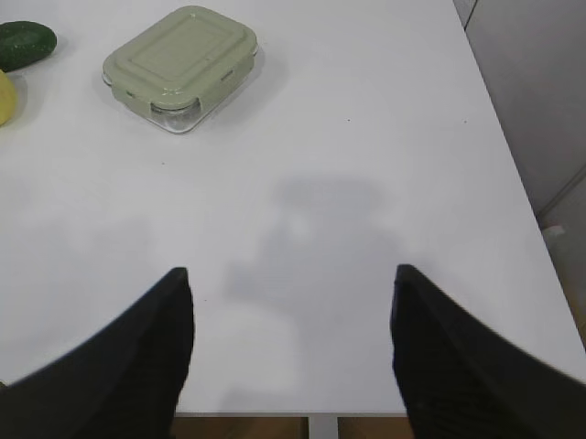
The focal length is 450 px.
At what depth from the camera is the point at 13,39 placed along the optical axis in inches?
17.90

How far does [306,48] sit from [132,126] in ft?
0.739

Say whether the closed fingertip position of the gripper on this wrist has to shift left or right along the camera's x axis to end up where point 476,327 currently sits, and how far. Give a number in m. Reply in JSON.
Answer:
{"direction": "right", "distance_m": 0.036}

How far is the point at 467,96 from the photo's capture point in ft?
1.665

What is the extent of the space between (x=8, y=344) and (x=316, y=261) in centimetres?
23.5

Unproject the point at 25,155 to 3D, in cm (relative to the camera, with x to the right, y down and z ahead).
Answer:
(-24.9, -4.4, 41.8)

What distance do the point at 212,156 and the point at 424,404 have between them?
0.365m

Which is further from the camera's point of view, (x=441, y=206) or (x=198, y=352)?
(x=441, y=206)

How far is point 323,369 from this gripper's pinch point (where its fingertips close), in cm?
23.0

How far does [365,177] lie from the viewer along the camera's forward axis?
1.417 ft

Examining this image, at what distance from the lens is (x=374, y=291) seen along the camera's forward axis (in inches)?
14.43

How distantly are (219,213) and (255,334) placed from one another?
0.371ft

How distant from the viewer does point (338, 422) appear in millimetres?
314

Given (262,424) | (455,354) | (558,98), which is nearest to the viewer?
(455,354)

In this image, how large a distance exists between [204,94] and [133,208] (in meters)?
0.120

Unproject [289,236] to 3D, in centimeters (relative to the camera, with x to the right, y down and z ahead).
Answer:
(-0.4, 2.9, 39.0)

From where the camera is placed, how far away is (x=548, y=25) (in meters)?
0.522

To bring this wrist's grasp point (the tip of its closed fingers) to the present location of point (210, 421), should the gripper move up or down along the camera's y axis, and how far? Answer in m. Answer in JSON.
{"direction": "down", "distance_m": 0.123}

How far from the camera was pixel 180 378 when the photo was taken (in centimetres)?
10.7

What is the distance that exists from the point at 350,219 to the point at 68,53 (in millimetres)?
366

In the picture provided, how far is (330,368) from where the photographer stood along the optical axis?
0.330 m

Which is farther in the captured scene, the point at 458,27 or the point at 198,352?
the point at 458,27

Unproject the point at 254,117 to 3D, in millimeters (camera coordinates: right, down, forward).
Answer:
(-43, -89, 467)

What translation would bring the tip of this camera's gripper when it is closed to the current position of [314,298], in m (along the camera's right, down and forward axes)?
(0.017, 0.051, 0.238)

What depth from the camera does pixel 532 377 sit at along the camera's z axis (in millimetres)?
71

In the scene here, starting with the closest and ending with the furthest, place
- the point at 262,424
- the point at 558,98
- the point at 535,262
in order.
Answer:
the point at 262,424
the point at 535,262
the point at 558,98

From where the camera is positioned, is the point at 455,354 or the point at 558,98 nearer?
the point at 455,354
